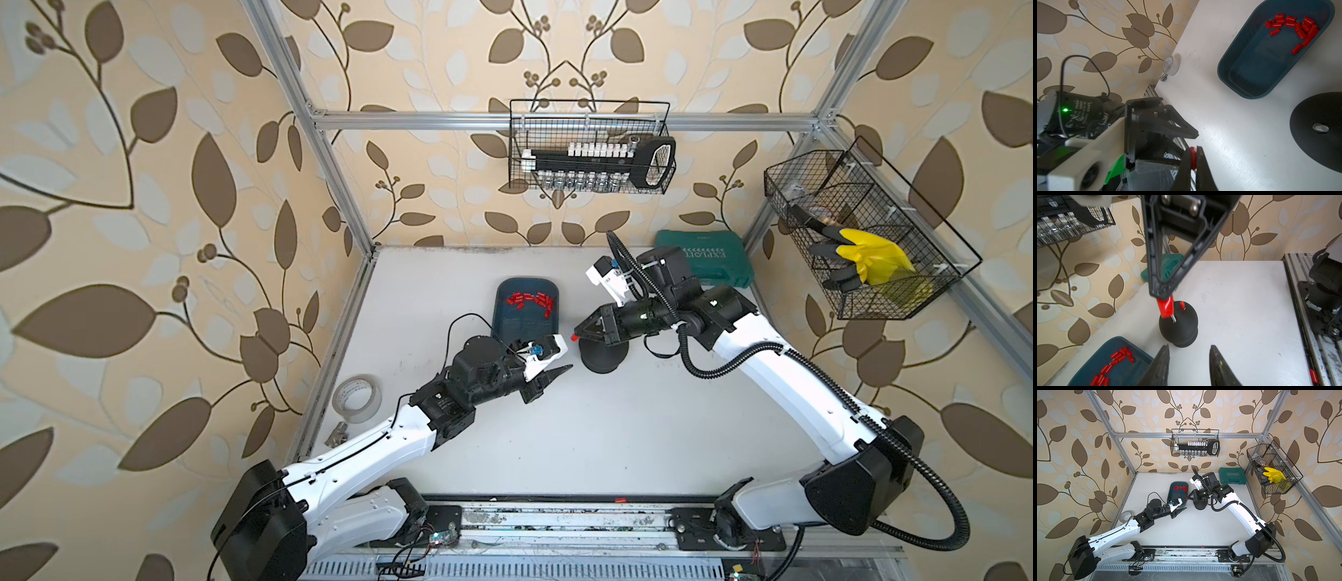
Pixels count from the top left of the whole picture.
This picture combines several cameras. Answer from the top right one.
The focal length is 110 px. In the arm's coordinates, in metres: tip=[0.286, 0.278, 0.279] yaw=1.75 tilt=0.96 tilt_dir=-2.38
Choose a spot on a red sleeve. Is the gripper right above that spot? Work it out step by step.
Red sleeve: at (1193, 158)
Going straight down, the gripper lands at: (1252, 136)
Offset right in the image ≈ 0.007 m, after correcting for the viewing angle (in raw pixels, the point is left of the landing spot)
Offset up in the image ≈ -0.001 m
Image right, in the arm's axes = (cos(yaw), sin(yaw)) = (cos(1.75), sin(1.75)) = (-0.178, 0.984)
Image up, in the arm's axes = (-sin(yaw), cos(yaw)) = (-0.984, -0.178)
Move = offset right × image right + offset up × image up = 0.007 × (-0.178, 0.984) + (-0.001) × (-0.984, -0.178) = (0.000, 0.007) m
New position = tip + move = (0.286, 0.278) + (0.000, 0.007) = (0.286, 0.285) m
Length of the move = √(0.000² + 0.007²) = 0.007 m
Lined up (within 0.02 m)? 0.007 < 0.02, so yes
